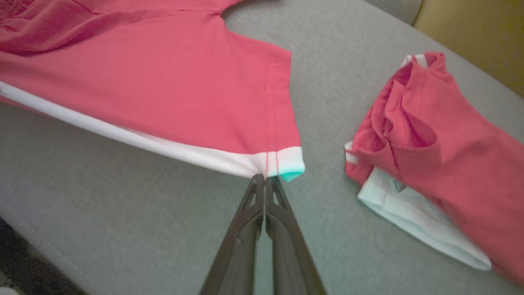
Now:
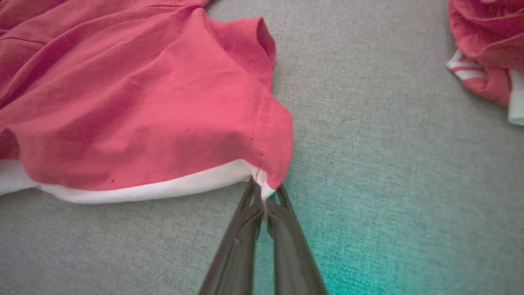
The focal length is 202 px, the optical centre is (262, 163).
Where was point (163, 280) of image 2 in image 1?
[109, 225]
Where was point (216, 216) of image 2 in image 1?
[154, 197]
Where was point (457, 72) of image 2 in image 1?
[346, 153]
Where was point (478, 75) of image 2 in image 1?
[354, 161]
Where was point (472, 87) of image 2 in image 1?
[346, 168]
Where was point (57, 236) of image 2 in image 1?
[43, 175]
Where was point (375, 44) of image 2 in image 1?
[308, 111]
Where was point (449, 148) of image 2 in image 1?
[310, 201]
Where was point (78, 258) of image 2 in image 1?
[56, 195]
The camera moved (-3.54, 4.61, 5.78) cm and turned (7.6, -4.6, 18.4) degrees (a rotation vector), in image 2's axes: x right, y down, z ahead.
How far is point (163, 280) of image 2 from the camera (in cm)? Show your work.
Match in image 1: (109, 225)
Lens distortion: small
Corrected for the turn = (109, 225) rotated by (-7.6, 4.6, -18.4) degrees = (155, 295)
Shift in y = 295 − 280 = 15 px
Pixels from centre = 295 − 163 = 132 px
Depth = (focal length × move down − pixels from centre × move ahead) / shift = (202 × 4.61 − 132 × 5.78) / 15 = (931.22 − 762.96) / 15 = 168.26 / 15 = 11.2 cm
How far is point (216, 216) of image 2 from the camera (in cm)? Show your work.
Match in image 1: (154, 197)
Lens distortion: small
Corrected for the turn = (154, 197) rotated by (-7.6, 4.6, -18.4) degrees = (190, 254)
Shift in y = 254 − 216 = 38 px
Pixels from centre = 254 − 163 = 91 px
Depth = (focal length × move down − pixels from centre × move ahead) / shift = (202 × 4.61 − 91 × 5.78) / 38 = (931.22 − 525.98) / 38 = 405.24 / 38 = 10.7 cm
